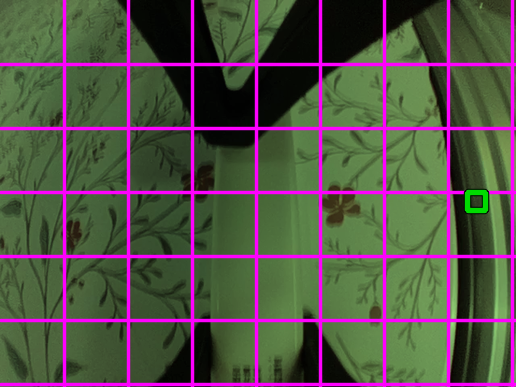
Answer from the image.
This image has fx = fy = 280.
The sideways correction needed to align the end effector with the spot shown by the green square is four inches right.
